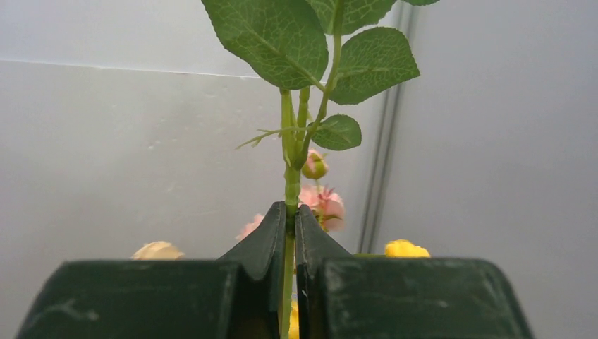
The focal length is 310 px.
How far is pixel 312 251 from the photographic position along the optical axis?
3.41 inches

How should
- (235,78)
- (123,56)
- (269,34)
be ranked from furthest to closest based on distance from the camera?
(235,78), (123,56), (269,34)

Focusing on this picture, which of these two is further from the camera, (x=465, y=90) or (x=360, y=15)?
(x=465, y=90)

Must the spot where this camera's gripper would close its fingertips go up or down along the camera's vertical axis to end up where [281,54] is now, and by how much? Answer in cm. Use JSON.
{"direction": "up", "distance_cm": 5.5}

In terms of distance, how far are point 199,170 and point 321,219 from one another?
0.307 metres

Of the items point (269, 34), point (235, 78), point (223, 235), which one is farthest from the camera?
point (223, 235)

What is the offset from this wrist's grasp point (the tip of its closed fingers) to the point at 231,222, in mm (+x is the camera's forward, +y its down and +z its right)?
(458, 79, -124)

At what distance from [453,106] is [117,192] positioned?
0.582 meters

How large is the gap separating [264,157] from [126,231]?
0.280 meters

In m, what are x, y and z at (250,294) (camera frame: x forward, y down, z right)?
(0.045, 0.018, -0.007)

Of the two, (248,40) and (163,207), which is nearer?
(248,40)

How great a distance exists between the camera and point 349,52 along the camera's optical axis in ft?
0.340

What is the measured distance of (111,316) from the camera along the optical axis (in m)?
0.030

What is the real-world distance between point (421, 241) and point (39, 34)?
2.287 ft

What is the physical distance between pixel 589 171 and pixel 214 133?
1.701 feet

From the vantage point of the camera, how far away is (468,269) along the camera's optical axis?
1.33 inches

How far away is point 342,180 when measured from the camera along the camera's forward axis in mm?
665

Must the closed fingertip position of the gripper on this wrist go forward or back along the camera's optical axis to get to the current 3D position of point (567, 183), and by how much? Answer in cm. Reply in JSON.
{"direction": "forward", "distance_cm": 21.0}

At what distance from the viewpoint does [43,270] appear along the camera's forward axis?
0.510m

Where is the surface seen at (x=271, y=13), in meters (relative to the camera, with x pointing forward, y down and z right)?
(0.088, -0.046, -0.007)

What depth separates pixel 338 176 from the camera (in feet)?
2.158

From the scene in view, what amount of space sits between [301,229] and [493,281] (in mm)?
77

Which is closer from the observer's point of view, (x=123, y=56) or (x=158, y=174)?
(x=123, y=56)

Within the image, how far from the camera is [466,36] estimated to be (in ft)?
1.567

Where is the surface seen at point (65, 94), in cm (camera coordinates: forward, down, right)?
(44.6, -11.7, -33.9)

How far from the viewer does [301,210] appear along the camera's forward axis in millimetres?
130

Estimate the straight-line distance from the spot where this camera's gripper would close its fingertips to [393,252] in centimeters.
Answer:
17.7
